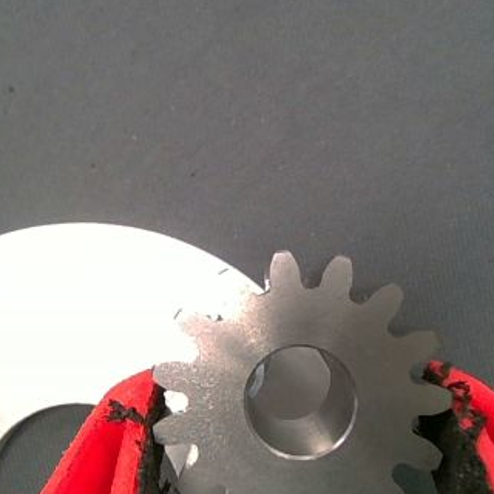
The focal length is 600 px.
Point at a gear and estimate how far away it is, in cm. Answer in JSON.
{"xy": [303, 439], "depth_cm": 8.3}
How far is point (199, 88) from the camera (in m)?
0.15
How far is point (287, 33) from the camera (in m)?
0.15
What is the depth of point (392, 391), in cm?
7.9
